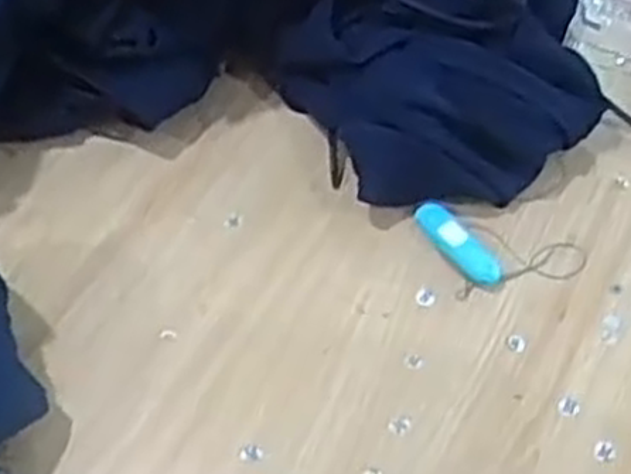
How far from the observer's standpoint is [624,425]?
21.52 inches

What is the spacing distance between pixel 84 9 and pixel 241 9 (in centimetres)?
9.6

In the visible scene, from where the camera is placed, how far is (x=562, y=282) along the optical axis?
0.60 m

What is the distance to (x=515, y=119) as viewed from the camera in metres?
0.61

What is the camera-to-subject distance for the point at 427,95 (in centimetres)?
62.1

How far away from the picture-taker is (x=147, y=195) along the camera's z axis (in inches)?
26.50

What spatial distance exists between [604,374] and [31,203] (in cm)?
36.4

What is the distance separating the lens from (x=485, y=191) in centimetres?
63.5

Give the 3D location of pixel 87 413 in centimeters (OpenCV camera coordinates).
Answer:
(-12.1, 9.5, 58.7)

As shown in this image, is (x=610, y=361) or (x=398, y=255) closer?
(x=610, y=361)

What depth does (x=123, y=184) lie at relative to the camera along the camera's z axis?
26.85 inches

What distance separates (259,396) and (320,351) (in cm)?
4.2

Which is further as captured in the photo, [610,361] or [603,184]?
[603,184]

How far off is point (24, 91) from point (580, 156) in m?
0.35

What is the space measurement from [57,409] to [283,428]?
12.0cm

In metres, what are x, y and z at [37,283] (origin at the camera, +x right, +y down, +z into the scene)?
(-0.160, 0.027, 0.641)

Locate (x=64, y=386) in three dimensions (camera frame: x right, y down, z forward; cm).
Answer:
(-13.5, 8.2, 59.7)

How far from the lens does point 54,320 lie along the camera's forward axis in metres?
0.62

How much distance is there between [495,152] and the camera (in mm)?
613

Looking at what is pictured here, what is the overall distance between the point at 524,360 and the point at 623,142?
0.566 ft
